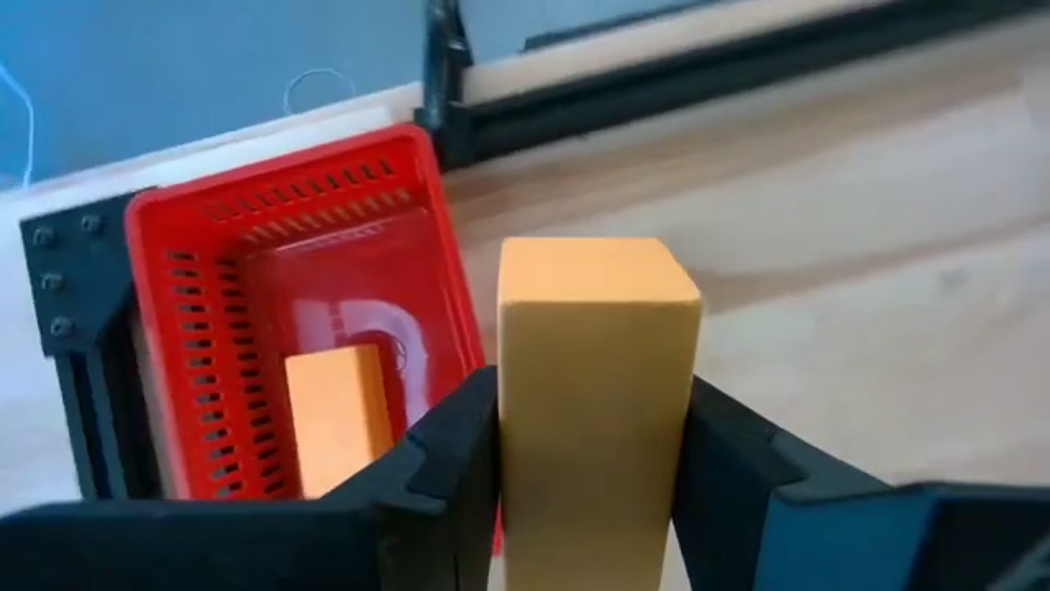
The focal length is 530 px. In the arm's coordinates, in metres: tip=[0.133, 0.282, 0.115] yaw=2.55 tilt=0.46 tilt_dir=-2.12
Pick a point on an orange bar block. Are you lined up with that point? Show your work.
Orange bar block: at (594, 378)
Where the gripper would land: (577, 393)
Offset right in the picture ≈ 0.000 m
Offset up in the picture ≈ 0.004 m
Picture right, in the arm's axes = (cos(yaw), sin(yaw)) = (cos(2.55), sin(2.55)) = (-0.830, 0.558)
Picture up, in the arm's axes = (-sin(yaw), cos(yaw)) = (-0.558, -0.830)
Move = offset right × picture right + offset up × picture up = 0.000 × (-0.830, 0.558) + 0.004 × (-0.558, -0.830) = (-0.002, -0.003) m
Goal = tip + move = (0.133, 0.282) + (-0.002, -0.003) = (0.131, 0.279) m
Length of the move = √((-0.002)² + (-0.003)²) = 0.004 m
Lined up (within 0.02 m)? 0.004 < 0.02, so yes
